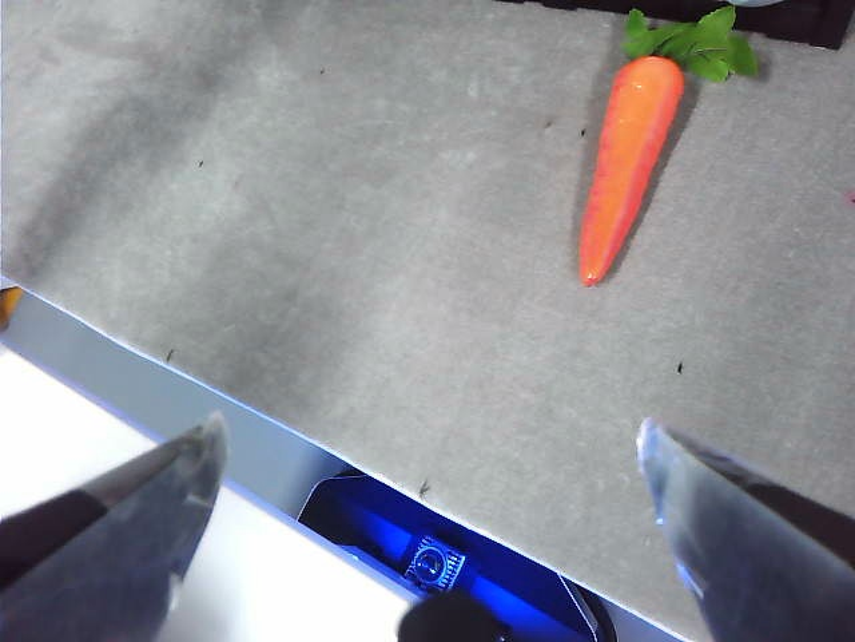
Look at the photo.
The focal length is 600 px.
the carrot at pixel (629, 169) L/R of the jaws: right
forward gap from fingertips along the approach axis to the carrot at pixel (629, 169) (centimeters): 24.2
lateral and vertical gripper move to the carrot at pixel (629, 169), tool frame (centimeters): right 11.2; up 2.7
